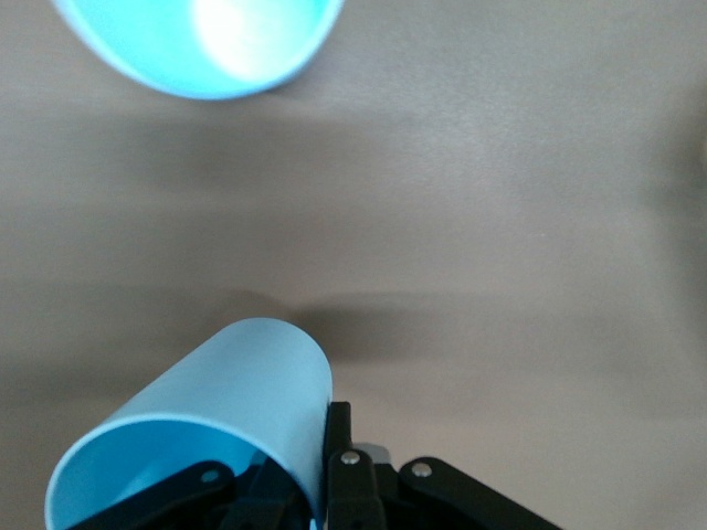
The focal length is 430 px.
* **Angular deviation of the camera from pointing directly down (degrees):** 16 deg
